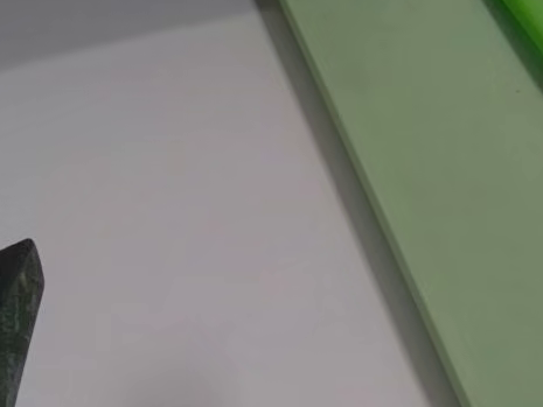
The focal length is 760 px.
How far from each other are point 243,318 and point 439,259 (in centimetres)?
7.4

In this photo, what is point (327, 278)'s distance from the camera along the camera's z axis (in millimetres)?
270

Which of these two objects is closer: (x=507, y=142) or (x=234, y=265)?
(x=234, y=265)

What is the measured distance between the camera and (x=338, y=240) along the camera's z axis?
278 millimetres

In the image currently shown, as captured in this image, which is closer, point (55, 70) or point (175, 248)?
point (175, 248)

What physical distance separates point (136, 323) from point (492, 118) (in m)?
0.162

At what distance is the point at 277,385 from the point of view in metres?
0.248

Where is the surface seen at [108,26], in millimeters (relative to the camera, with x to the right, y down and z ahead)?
(-68, -73, 323)

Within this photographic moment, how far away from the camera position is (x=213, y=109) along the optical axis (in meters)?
0.305

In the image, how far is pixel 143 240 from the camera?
0.272m

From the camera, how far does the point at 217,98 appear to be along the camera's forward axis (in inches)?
12.10

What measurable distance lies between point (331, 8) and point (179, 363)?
168 mm

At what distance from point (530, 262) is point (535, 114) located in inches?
2.66

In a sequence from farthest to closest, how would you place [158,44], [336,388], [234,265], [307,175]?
[158,44], [307,175], [234,265], [336,388]

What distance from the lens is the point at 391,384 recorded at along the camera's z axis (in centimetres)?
25.1

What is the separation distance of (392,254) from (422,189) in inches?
1.14

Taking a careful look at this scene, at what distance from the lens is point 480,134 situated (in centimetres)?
30.3

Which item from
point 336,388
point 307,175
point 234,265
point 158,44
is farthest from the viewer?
point 158,44

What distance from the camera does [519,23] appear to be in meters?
0.334

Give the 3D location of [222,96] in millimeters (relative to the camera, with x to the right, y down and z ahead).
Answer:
(-20, -42, 308)

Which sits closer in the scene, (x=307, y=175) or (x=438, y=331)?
(x=438, y=331)

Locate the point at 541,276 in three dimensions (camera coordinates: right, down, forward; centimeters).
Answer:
(9.8, 2.7, 27.2)

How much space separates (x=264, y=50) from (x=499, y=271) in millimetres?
132
